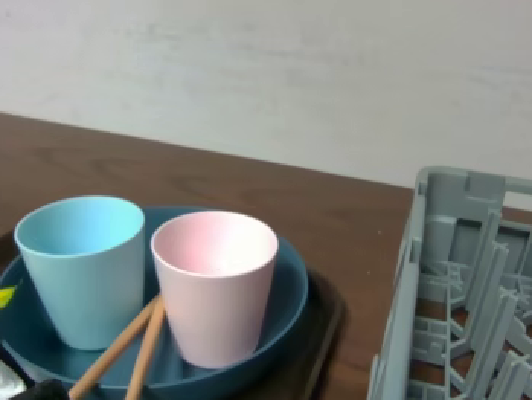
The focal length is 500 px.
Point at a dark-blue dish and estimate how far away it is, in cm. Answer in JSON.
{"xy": [185, 387], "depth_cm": 26.5}
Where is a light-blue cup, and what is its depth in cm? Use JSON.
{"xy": [80, 237], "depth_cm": 33.2}
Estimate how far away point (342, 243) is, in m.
0.481
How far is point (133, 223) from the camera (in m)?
0.321
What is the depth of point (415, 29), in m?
0.520
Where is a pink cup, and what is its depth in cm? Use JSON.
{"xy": [215, 248], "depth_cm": 32.8}
